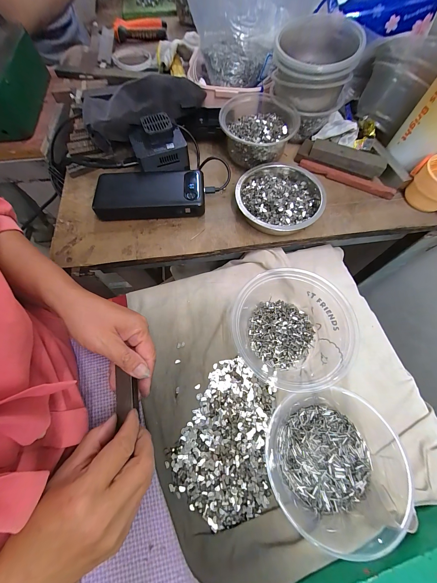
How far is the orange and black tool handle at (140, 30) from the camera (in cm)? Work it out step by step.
Opposite edges: (113, 30), (166, 29)
True size ~ 12.8 cm
Size in pixels = sqrt((166 - 113)**2 + (30 - 29)**2) = 53 px
Focal length ~ 230 px
Depth = focal length * true size / size in pixels = 230 * 12.8 / 53 = 55.5 cm
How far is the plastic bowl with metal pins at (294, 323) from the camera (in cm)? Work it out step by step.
Opposite edges: (231, 330), (358, 330)
True size ~ 15.2 cm
Size in pixels = 358 - 231 = 127 px
Depth = focal length * true size / size in pixels = 230 * 15.2 / 127 = 27.5 cm
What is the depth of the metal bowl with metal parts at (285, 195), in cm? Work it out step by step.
Opposite edges: (235, 199), (326, 199)
True size ~ 13.2 cm
Size in pixels = 326 - 235 = 91 px
Depth = focal length * true size / size in pixels = 230 * 13.2 / 91 = 33.4 cm
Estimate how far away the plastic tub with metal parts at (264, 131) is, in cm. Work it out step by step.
Opposite edges: (218, 122), (300, 122)
True size ~ 12.8 cm
Size in pixels = 300 - 218 = 82 px
Depth = focal length * true size / size in pixels = 230 * 12.8 / 82 = 35.9 cm
